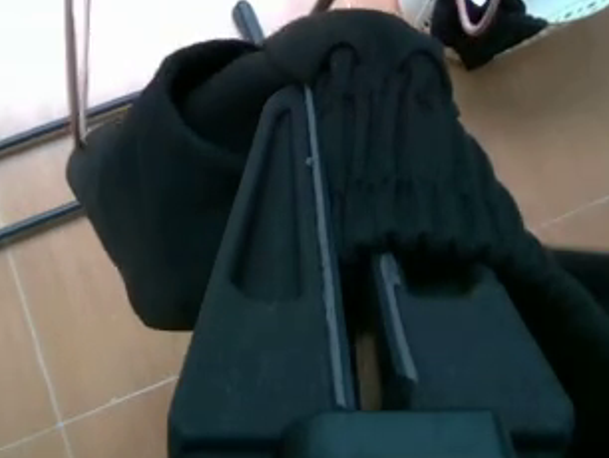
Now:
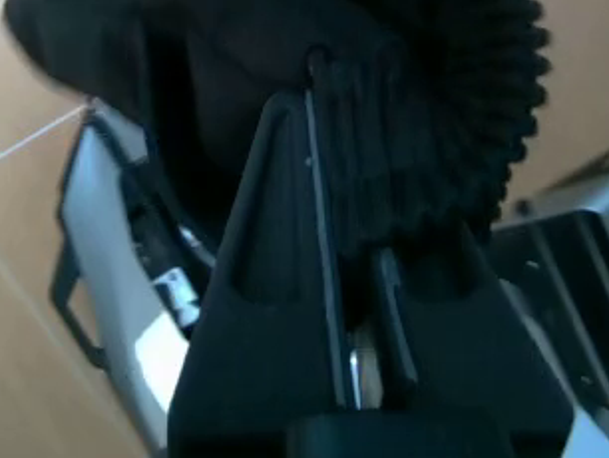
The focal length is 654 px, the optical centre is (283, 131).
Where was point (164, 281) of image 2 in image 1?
out of view
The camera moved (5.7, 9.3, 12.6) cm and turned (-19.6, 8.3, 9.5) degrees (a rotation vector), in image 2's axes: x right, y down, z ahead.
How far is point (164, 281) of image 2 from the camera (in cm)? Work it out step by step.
Match in image 1: out of view, so can't triangulate
Depth by eye: about 98.3 cm
